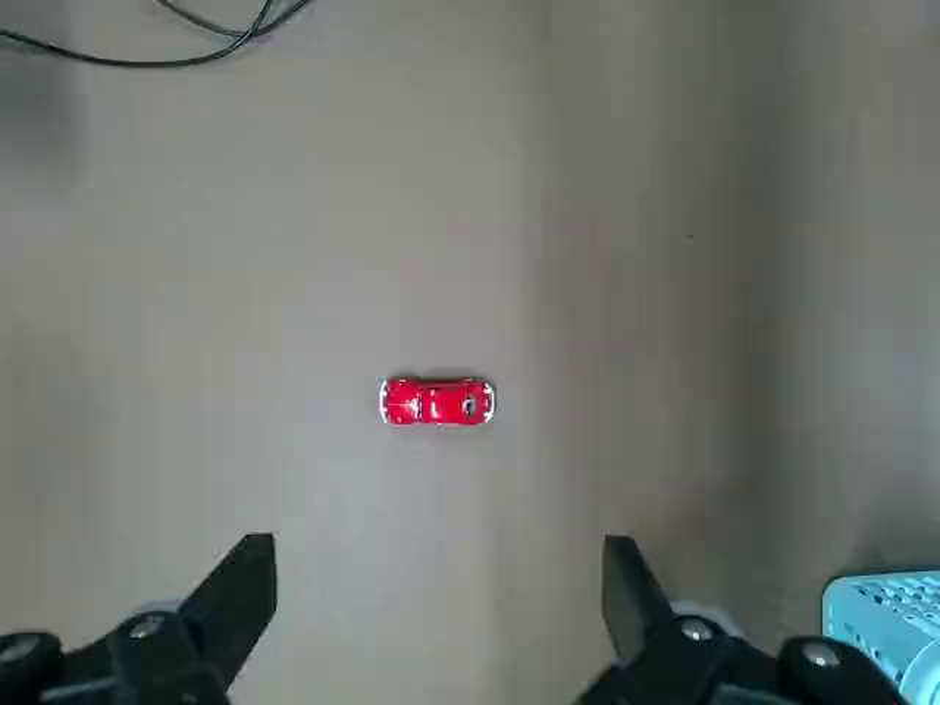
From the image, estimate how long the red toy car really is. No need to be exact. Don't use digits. Twelve centimetres
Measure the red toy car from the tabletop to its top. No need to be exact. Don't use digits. Three centimetres
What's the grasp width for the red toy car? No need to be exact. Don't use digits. Five centimetres
